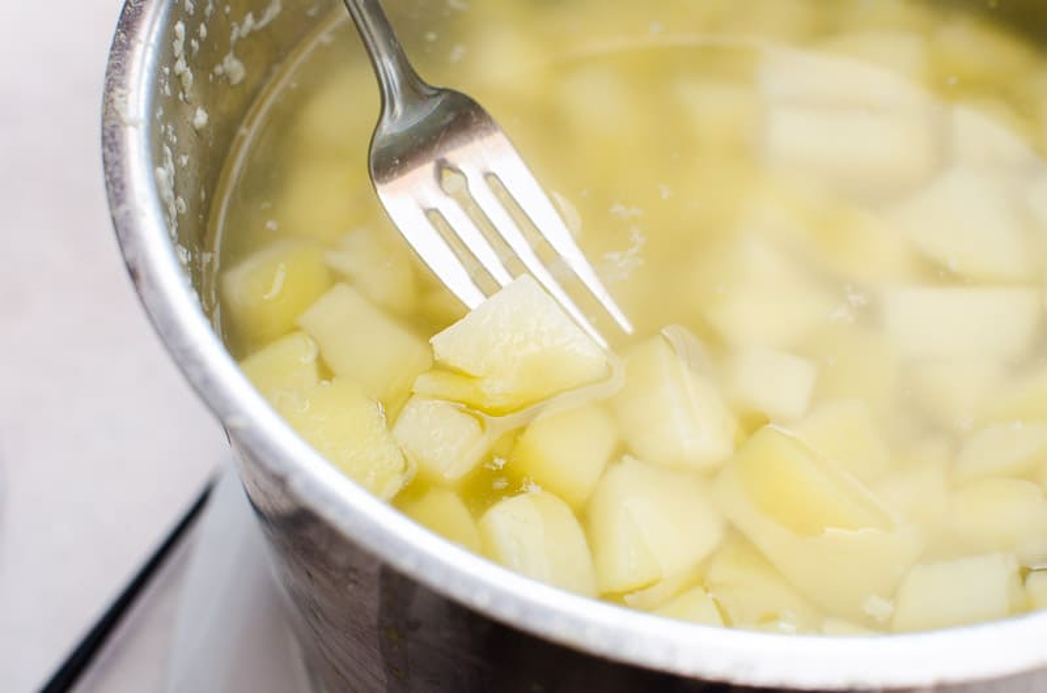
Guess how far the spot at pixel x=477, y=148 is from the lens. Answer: ~29.9 centimeters
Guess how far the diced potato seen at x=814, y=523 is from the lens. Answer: ~26.4 centimeters
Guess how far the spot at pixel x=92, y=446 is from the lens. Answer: ~37.1 centimeters
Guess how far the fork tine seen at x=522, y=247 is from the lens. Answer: ~29.2 centimeters
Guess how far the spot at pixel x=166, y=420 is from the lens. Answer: ~37.7 centimeters
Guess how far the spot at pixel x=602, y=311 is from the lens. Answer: ~29.5 centimeters
